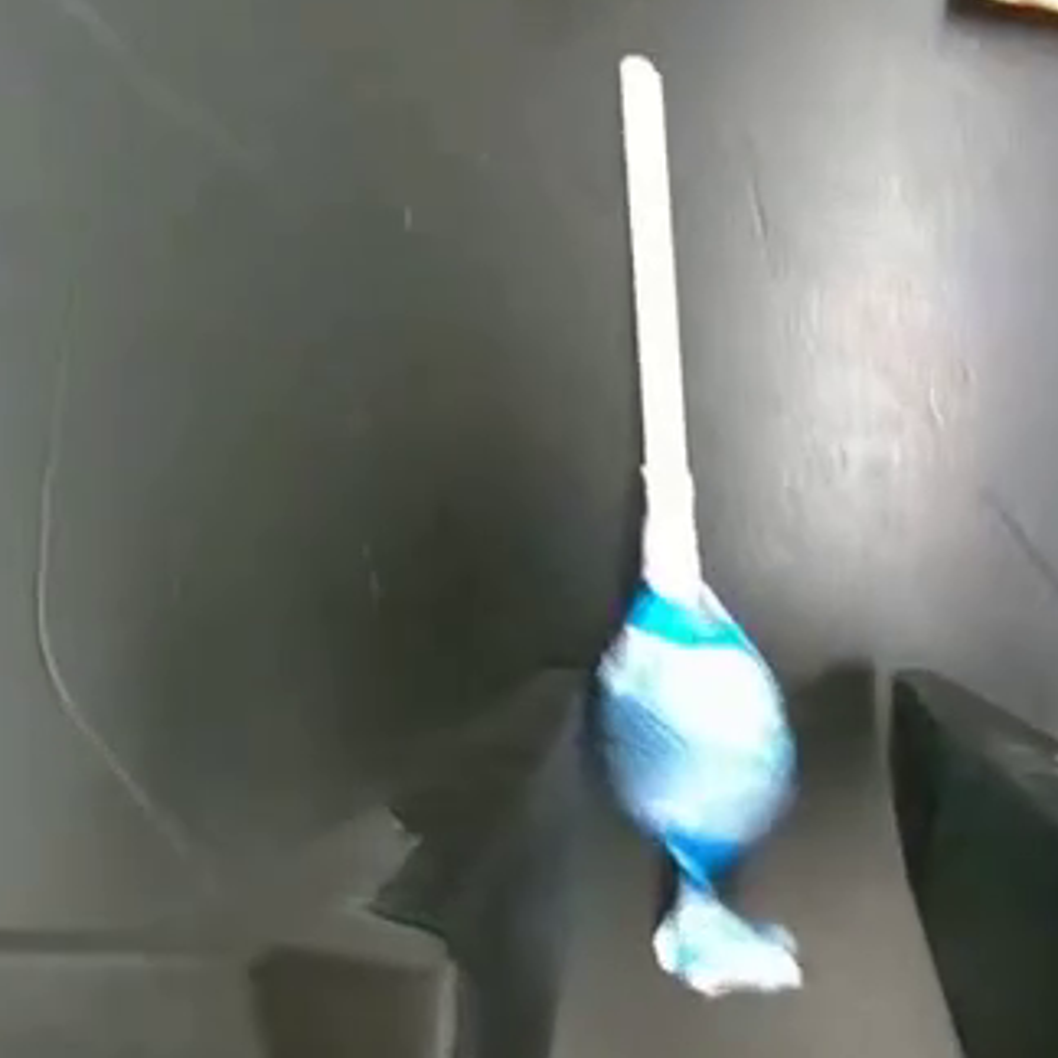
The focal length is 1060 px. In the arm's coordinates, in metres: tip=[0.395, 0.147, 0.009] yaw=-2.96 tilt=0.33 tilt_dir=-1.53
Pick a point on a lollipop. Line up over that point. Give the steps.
Lollipop: at (697, 739)
Spot straight below the gripper: (731, 716)
Error right in the image ≈ -0.004 m
Error up in the image ≈ -0.001 m
Image right, in the arm's axes = (cos(yaw), sin(yaw)) = (cos(-2.96), sin(-2.96)) = (-0.984, -0.181)
Image up, in the arm's axes = (-sin(yaw), cos(yaw)) = (0.181, -0.984)
Move = error right * image right + error up * image up = -0.004 * (-0.984, -0.181) + (-0.001) * (0.181, -0.984) = (0.004, 0.002) m
Target = tip + move = (0.395, 0.147) + (0.004, 0.002) = (0.399, 0.149) m
Distance to move = sqrt(0.004^2 + 0.002^2) = 0.004 m
Lined up already (within 0.02 m)? 0.004 < 0.02, so yes
